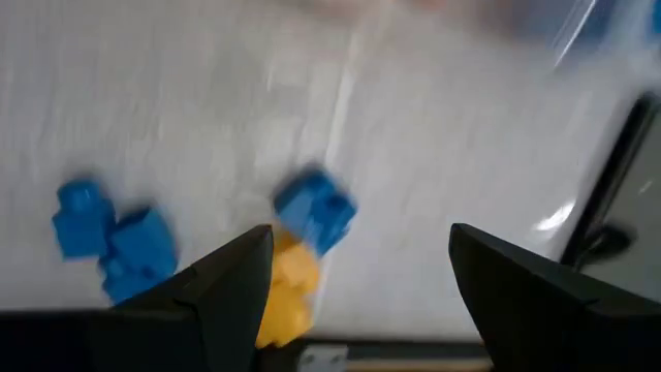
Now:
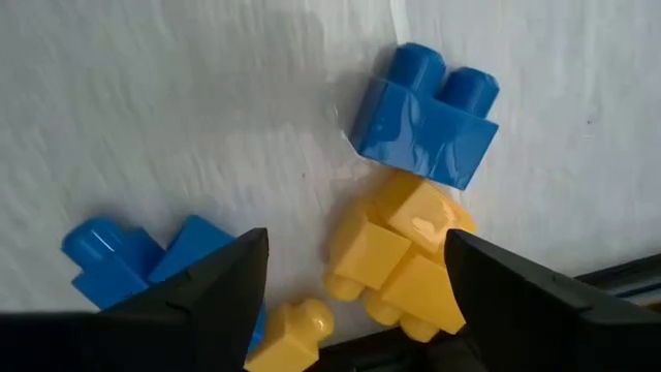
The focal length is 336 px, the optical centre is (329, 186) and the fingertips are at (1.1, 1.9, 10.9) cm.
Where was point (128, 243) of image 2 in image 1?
[101, 207]
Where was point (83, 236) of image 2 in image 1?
[78, 191]
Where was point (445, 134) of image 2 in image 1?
[324, 223]
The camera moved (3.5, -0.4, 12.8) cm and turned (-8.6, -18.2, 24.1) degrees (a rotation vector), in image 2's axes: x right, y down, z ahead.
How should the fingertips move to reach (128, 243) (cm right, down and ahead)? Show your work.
Same point in image 1: (101, 207)
Lens distortion: small
Corrected for the turn = (101, 207) rotated by (8.6, 18.2, -24.1) degrees = (246, 216)
Disparity in x = 246 - 128 = 118 px
Pixels from centre = 246 - 329 = -83 px
Depth = (focal length × move right - pixels from centre × move ahead) / disparity = (336 × 3.5 - (-83) × 12.8) / 118 = (1176 - (-1062.4)) / 118 = 2238.4 / 118 = 19.0 cm
Right of the camera = (x - centre x) × depth / focal length = (128 - 329) × 19.0 / 336 = -11.4 cm
Down from the camera = (y - centre y) × depth / focal length = (243 - 186) × 19.0 / 336 = 3.2 cm
From the fingertips = (right, down, depth) - fingertips = (-11.4, 3.2, 19.0) - (1.1, 1.9, 10.9) = (-12.5, 1.3, 8.1) cm
Between the fingers? no
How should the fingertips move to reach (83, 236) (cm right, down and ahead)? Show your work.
Same point in image 1: (78, 191)
Lens distortion: small
Corrected for the turn = (78, 191) rotated by (8.6, 18.2, -24.1) degrees = (225, 211)
Disparity in x = 225 - 83 = 142 px
Pixels from centre = 225 - 329 = -104 px
Depth = (focal length × move right - pixels from centre × move ahead) / disparity = (336 × 3.5 - (-104) × 12.8) / 142 = (1176 - (-1331.2)) / 142 = 2507.2 / 142 = 17.7 cm
Right of the camera ≈ -13.2 cm
Down from the camera ≈ 2.6 cm
From the fingertips = (right, down, depth) - fingertips = (-13.2, 2.6, 17.7) - (1.1, 1.9, 10.9) = (-14.3, 0.7, 6.8) cm
Between the fingers? no
